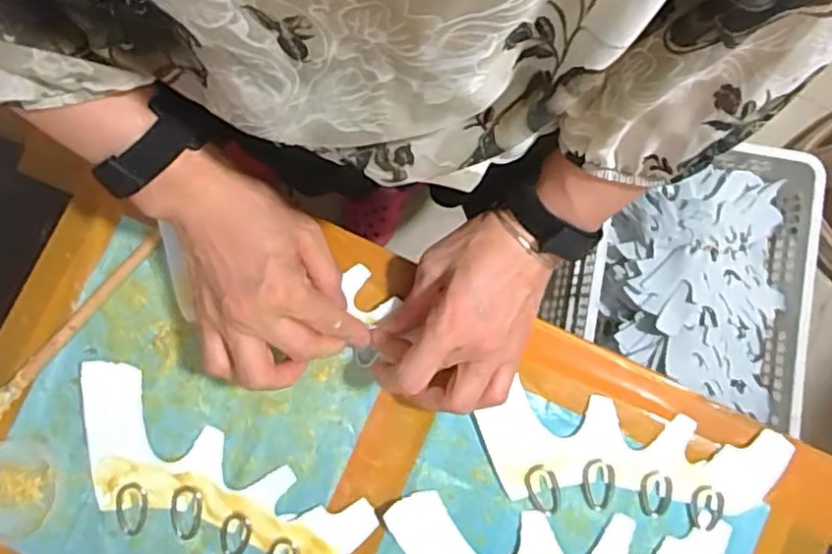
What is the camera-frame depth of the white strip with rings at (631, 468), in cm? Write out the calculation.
Opposite edges: (475, 422), (783, 474)
Real size across the view ~ 20.7 cm
Size in the image = sqrt((783 - 475)**2 + (474 - 422)**2) = 312 px
Focal length ~ 640 px
Depth = focal length * real size / size in the image = 640 * 20.7 / 312 = 42.5 cm
